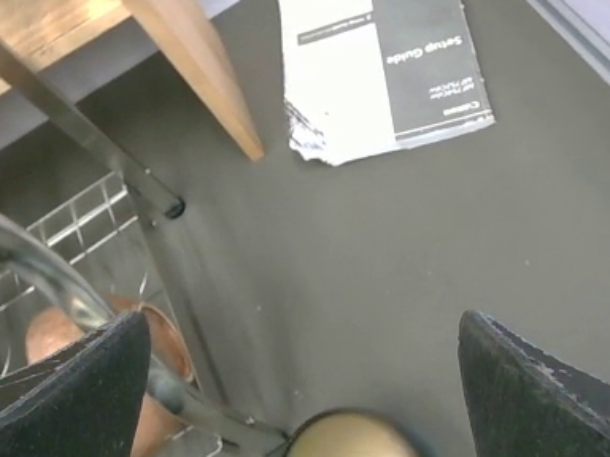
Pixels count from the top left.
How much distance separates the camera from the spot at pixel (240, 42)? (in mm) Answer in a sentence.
Relative to the camera, the spot at pixel (240, 42) sits at a depth of 696 millimetres.
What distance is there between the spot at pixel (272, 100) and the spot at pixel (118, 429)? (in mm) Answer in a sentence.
The spot at pixel (118, 429) lies at a distance from the spot at pixel (272, 100) of about 542 millimetres.
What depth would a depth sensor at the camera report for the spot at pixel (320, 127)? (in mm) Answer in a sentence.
The distance between the lens and the spot at pixel (320, 127) is 555 millimetres.
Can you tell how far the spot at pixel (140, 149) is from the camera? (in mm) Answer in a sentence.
The spot at pixel (140, 149) appears at a camera distance of 677 millimetres.
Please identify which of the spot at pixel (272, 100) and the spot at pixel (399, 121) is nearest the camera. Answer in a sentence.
Between the spot at pixel (272, 100) and the spot at pixel (399, 121), the lens is nearest to the spot at pixel (399, 121).
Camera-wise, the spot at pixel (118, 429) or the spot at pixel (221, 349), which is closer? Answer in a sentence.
Between the spot at pixel (118, 429) and the spot at pixel (221, 349), the one more in the foreground is the spot at pixel (118, 429).
